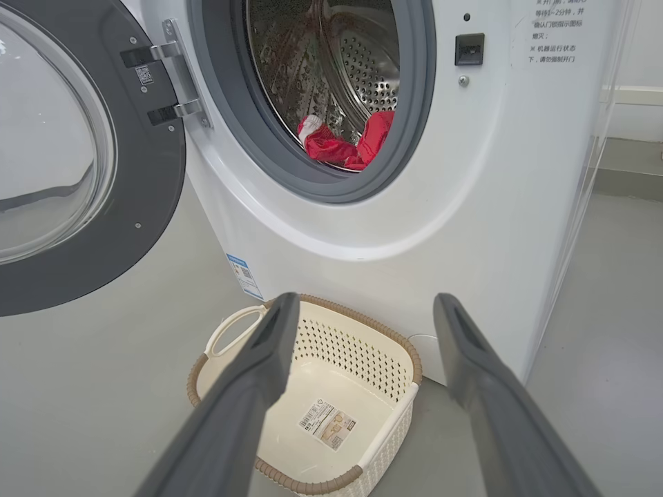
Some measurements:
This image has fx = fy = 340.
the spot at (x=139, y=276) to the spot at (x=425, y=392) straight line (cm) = 88.2
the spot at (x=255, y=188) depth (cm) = 56.5
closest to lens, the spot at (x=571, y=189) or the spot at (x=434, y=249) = spot at (x=571, y=189)
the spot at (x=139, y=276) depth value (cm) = 102.4
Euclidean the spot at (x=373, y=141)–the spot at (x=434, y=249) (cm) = 16.8
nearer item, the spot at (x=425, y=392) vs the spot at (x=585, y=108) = spot at (x=585, y=108)
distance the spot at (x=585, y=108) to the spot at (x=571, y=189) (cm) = 6.1
